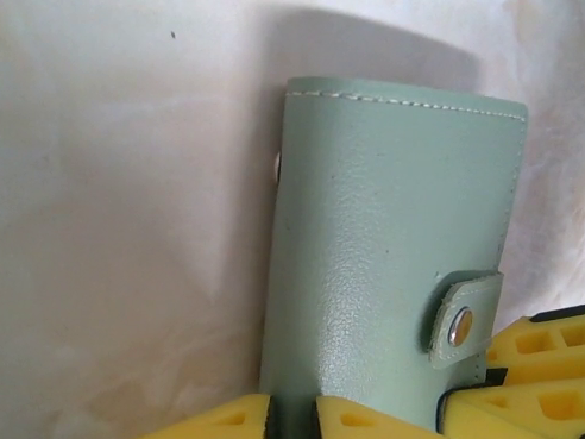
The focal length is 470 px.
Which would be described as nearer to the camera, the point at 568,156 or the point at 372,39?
the point at 372,39

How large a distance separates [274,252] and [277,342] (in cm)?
1.8

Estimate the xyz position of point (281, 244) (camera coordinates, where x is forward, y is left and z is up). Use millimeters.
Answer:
(88, 2, -5)

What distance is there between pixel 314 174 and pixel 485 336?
0.07 metres

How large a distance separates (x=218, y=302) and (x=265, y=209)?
0.79 inches

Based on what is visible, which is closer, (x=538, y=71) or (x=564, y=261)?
(x=538, y=71)

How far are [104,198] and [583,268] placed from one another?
23.6 cm

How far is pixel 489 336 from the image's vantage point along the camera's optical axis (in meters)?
0.13

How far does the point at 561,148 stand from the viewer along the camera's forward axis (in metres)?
0.18

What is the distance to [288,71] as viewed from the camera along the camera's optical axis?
0.291 ft

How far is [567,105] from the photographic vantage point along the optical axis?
0.572 feet

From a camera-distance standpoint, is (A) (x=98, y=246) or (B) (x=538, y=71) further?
(B) (x=538, y=71)

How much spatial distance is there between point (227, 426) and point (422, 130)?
65 mm

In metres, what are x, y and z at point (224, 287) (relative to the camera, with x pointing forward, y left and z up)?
(0.089, 0.013, -0.013)

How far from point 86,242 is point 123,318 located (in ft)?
0.05

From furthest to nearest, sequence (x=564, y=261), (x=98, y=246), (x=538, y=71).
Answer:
(x=564, y=261) > (x=538, y=71) > (x=98, y=246)

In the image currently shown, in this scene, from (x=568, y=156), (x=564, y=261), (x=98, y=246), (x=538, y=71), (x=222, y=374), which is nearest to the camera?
(x=98, y=246)

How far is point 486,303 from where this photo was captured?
0.12 meters

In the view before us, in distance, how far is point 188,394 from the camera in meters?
0.09

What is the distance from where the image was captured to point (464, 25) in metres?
0.12

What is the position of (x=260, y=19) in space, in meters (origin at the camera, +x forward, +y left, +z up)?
(0.083, 0.005, 0.034)

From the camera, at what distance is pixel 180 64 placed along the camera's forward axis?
75mm

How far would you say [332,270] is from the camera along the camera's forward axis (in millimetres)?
87
